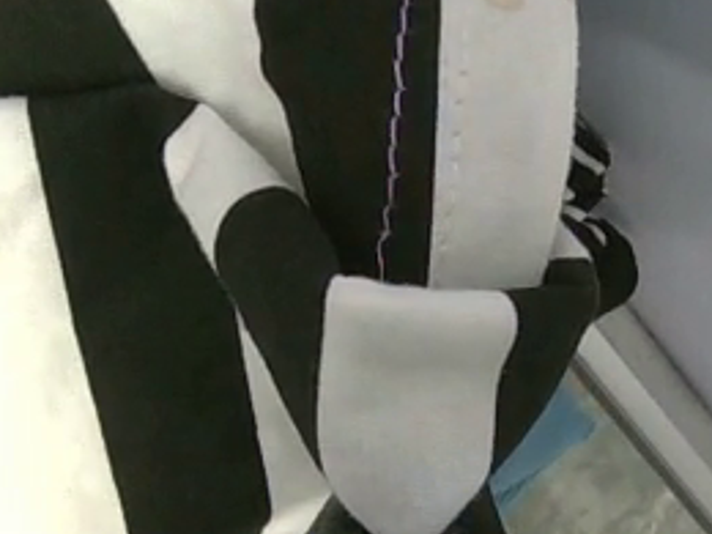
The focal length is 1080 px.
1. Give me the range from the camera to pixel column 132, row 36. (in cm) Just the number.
15.1
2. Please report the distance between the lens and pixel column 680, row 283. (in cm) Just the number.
25.5
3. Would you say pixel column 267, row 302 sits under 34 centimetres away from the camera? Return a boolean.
True
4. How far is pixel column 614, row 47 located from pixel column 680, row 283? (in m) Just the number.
0.077
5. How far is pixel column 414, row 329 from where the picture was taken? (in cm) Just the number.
12.6
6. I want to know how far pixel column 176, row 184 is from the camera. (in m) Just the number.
0.154
